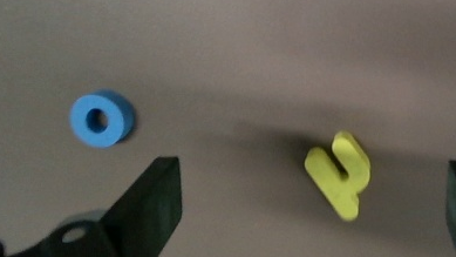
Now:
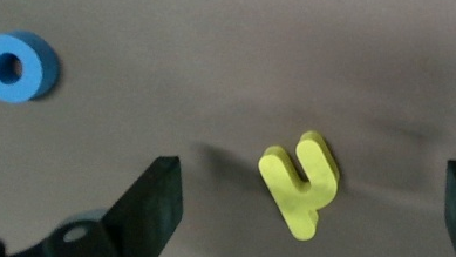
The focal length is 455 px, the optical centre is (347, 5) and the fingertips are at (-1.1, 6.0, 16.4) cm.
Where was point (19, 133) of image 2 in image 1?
[111, 170]
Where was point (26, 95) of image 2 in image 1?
[113, 139]
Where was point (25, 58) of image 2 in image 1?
[107, 110]
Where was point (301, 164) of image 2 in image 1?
[339, 159]
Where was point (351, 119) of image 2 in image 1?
[375, 110]
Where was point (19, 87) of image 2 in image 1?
[107, 134]
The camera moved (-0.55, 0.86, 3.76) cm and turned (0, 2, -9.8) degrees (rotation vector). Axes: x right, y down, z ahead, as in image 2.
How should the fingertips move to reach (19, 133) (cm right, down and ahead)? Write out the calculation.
Same point in image 1: (111, 170)
Lens distortion: small
With the camera's turn undone = (111, 170) rotated by (0, -2, 9.8) degrees = (65, 129)
Parallax in x = 65 - 19 = 46 px
Pixels from centre = 65 - 347 = -282 px
Depth = (focal length * move right - pixels from centre * move ahead) / parallax = (455 * (-0.55) - (-282) * 3.76) / 46 = (-250.25 - (-1060.32)) / 46 = 810.07 / 46 = 17.6 cm
Right of the camera ~ -12.9 cm
Down from the camera ~ 5.0 cm
From the fingertips = (right, down, depth) - fingertips = (-12.9, 5.0, 17.6) - (-1.1, 6.0, 16.4) = (-11.8, -1.0, 1.2) cm
Between the fingers? no
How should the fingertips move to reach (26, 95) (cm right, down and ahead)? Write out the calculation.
Same point in image 1: (113, 139)
Lens distortion: small
With the camera's turn undone = (113, 139) rotated by (0, -2, 9.8) degrees = (73, 98)
Parallax in x = 73 - 26 = 47 px
Pixels from centre = 73 - 347 = -274 px
Depth = (focal length * move right - pixels from centre * move ahead) / parallax = (455 * (-0.55) - (-274) * 3.76) / 47 = (-250.25 - (-1030.24)) / 47 = 779.99 / 47 = 16.6 cm
Right of the camera ~ -11.9 cm
Down from the camera ~ 3.3 cm
From the fingertips = (right, down, depth) - fingertips = (-11.9, 3.3, 16.6) - (-1.1, 6.0, 16.4) = (-10.8, -2.7, 0.2) cm
Between the fingers? no
